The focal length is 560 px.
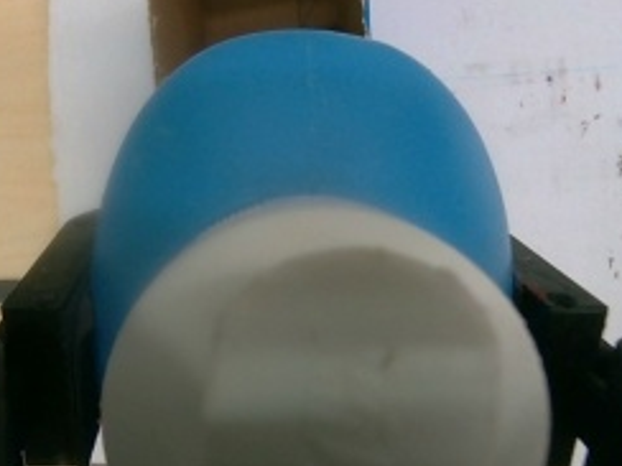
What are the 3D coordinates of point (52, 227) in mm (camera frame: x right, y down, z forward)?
(-219, -4, 442)

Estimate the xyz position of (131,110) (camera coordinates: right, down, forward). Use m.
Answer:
(-0.140, -0.096, 0.415)

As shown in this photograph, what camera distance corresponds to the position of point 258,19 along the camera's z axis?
1.308ft

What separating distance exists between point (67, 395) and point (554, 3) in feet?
1.41

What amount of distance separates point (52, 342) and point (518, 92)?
0.41 meters

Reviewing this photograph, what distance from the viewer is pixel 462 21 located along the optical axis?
0.41 m

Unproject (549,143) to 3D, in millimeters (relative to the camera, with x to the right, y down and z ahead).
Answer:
(165, -64, 418)

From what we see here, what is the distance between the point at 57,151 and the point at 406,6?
289mm

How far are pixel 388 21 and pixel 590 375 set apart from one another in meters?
0.37

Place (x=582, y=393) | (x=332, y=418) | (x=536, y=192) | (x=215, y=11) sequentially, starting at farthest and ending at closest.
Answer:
(x=536, y=192), (x=215, y=11), (x=582, y=393), (x=332, y=418)

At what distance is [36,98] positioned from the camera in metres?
0.43

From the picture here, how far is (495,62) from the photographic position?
0.41 meters

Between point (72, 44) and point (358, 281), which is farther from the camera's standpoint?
point (72, 44)

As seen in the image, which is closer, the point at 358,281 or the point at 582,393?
the point at 358,281

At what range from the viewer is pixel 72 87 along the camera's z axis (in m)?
0.41

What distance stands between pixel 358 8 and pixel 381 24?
15.2 cm

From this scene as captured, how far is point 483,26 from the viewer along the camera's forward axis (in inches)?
16.03

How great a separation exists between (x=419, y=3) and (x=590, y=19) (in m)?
0.12

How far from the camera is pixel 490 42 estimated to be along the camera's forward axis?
408 millimetres

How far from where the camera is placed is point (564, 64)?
0.41 metres

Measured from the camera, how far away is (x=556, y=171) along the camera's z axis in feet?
1.38

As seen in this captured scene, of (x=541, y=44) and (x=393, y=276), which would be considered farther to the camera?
(x=541, y=44)

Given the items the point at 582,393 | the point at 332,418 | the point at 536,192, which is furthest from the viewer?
the point at 536,192
